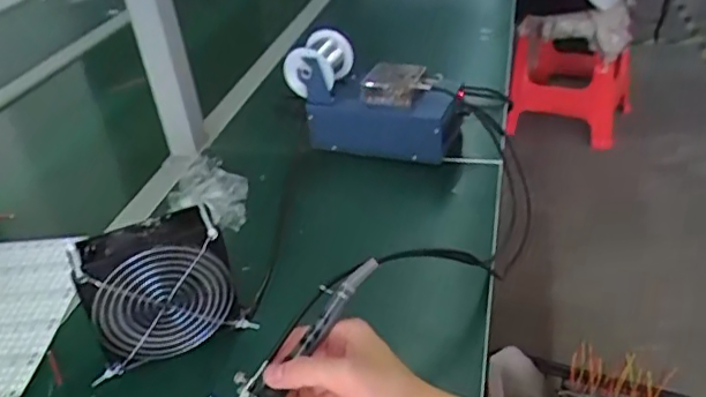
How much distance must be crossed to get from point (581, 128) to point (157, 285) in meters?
2.305

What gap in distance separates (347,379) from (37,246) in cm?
46.7

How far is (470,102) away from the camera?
3.096ft

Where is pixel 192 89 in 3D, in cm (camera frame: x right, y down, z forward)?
(-20.9, -14.1, 83.7)

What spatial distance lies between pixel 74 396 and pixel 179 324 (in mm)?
103

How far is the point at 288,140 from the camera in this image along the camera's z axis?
2.805 feet

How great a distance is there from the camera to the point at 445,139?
2.582ft

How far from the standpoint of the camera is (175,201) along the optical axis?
71.8cm

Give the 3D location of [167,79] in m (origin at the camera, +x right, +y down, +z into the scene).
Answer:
(-0.232, -0.150, 0.809)

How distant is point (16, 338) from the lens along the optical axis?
600 mm

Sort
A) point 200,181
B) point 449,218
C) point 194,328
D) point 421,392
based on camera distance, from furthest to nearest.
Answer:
point 449,218, point 200,181, point 194,328, point 421,392

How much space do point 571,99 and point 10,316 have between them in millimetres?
2166

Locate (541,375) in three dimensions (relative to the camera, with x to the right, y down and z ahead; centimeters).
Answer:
(38.1, 35.8, 130.4)

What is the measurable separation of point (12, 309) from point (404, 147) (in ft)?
1.517

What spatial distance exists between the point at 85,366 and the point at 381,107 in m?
0.438

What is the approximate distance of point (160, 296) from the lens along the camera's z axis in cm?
53.5

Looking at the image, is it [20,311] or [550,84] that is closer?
[20,311]

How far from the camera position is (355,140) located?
815 mm

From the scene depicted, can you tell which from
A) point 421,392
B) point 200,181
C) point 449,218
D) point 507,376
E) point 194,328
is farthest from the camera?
point 507,376

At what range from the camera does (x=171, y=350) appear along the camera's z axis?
0.559 meters

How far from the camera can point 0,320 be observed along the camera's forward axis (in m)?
0.627

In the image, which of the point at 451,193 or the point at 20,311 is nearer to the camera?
the point at 20,311

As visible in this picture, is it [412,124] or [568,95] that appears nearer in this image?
[412,124]
